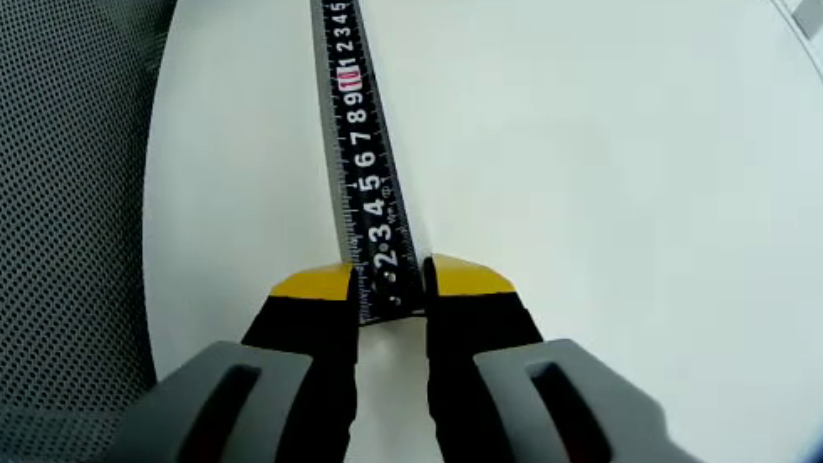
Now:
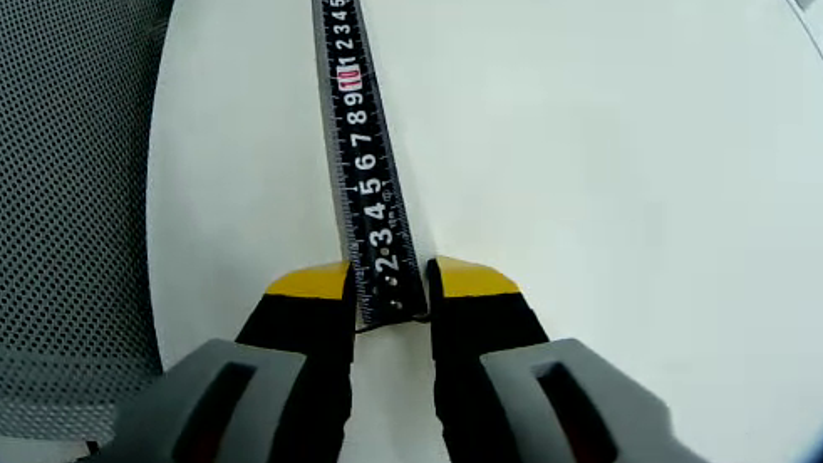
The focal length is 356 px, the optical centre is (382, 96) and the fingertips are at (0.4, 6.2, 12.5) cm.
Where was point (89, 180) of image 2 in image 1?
[85, 198]
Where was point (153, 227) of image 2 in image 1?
[148, 242]
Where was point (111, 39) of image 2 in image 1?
[105, 61]
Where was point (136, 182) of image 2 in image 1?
[132, 201]
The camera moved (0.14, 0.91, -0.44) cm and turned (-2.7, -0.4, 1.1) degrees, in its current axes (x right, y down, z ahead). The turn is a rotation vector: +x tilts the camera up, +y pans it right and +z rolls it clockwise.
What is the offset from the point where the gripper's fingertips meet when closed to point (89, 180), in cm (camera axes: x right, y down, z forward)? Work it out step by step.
Match in image 1: (85, 198)
Lens distortion: too large to triangulate
Depth ~ 13.6 cm
Right of the camera ~ -15.4 cm
Down from the camera ~ 4.4 cm
Offset = (right, down, depth) - fingertips = (-15.4, 4.4, 13.6) - (0.4, 6.2, 12.5) = (-15.8, -1.8, 1.1) cm
Is that point where the fingertips would close? no
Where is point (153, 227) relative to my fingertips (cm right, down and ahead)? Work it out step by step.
Match in image 1: (148, 242)
Lens distortion: too large to triangulate
Depth ~ 14.0 cm
Right of the camera ~ -11.2 cm
Down from the camera ~ 6.4 cm
Offset = (right, down, depth) - fingertips = (-11.2, 6.4, 14.0) - (0.4, 6.2, 12.5) = (-11.6, 0.2, 1.5) cm
Is that point where the fingertips would close? no
